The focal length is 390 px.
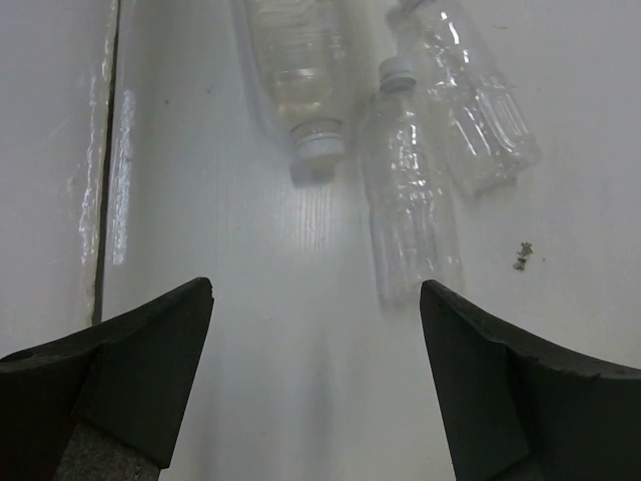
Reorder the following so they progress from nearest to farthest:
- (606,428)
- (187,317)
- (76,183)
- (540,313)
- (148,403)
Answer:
(606,428), (148,403), (187,317), (76,183), (540,313)

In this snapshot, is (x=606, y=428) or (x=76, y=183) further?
(x=76, y=183)

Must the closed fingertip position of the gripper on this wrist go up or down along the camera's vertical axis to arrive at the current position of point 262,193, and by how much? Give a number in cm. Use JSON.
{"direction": "up", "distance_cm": 5.9}

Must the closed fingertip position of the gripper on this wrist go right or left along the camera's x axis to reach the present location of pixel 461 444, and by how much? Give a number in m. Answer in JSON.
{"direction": "right", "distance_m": 0.041}

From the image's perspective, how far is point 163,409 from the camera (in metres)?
0.11

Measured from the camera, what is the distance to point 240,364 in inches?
13.34

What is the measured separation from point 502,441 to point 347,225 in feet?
0.95

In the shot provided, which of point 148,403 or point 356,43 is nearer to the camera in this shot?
point 148,403

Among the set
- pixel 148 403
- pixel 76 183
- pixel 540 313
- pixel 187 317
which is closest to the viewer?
pixel 148 403

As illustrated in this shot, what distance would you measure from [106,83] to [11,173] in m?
0.11

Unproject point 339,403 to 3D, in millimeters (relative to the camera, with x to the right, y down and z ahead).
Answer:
(8, 146, 345)

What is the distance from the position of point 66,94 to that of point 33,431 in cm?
37.2

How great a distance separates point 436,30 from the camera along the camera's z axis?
0.39 m

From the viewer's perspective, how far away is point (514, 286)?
37.6cm

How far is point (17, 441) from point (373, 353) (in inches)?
12.35

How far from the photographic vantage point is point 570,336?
1.237 feet

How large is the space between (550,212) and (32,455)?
42.5 cm

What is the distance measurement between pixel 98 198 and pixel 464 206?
33.2 centimetres

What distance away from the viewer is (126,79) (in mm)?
353

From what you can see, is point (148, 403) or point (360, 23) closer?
point (148, 403)

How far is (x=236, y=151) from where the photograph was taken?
35.8 centimetres

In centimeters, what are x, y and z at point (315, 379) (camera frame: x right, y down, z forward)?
(-1.2, 12.4, 34.5)

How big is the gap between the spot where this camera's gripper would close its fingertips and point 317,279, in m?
0.21

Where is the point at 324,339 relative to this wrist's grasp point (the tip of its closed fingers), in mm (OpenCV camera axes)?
(1, 71, 200)

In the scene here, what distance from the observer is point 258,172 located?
1.175 feet

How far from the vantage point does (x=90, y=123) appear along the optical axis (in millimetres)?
344

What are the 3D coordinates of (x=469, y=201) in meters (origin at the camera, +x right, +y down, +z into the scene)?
(0.135, -0.034, 0.379)
